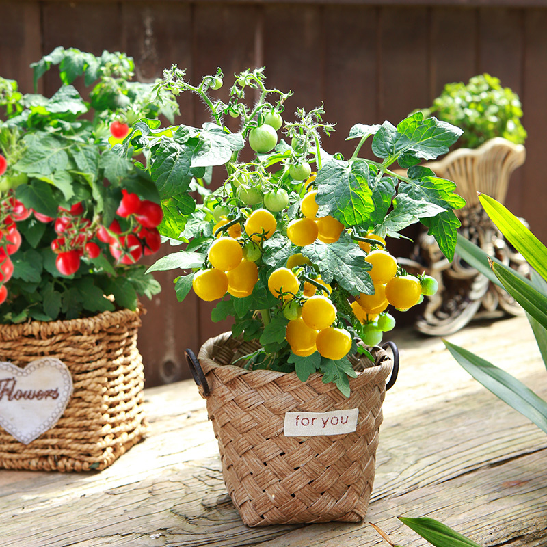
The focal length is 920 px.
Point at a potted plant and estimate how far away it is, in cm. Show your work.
Pixel: (295, 285)
Endpoints: (260, 70), (312, 521)
Size in pixels = sqrt((312 - 260)^2 + (521 - 70)^2) = 454 px
True size: about 31.9 cm
Depth = focal length * true size / size in pixels = 920 * 31.9 / 454 = 64.6 cm
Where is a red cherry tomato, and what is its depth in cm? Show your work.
Pixel: (126, 249)
Endpoints: (110, 250), (141, 248)
Size in pixels = sqrt((141 - 110)^2 + (250 - 248)^2) = 31 px
True size: about 2.5 cm
Depth = focal length * true size / size in pixels = 920 * 2.5 / 31 = 74.2 cm
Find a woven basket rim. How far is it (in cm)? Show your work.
Pixel: (274, 375)
Endpoints: (197, 357), (390, 368)
Size in pixels = sqrt((390 - 197)^2 + (368 - 357)^2) = 193 px
True size: about 14.3 cm
Depth = focal length * true size / size in pixels = 920 * 14.3 / 193 = 68.2 cm
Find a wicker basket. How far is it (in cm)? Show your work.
Pixel: (291, 460)
Endpoints: (187, 355), (369, 497)
Size in pixels = sqrt((369 - 187)^2 + (497 - 355)^2) = 231 px
True size: about 16.8 cm
Depth = focal length * true size / size in pixels = 920 * 16.8 / 231 = 66.9 cm
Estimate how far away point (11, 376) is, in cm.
77.2
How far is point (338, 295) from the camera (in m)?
0.640
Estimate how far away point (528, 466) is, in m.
0.811
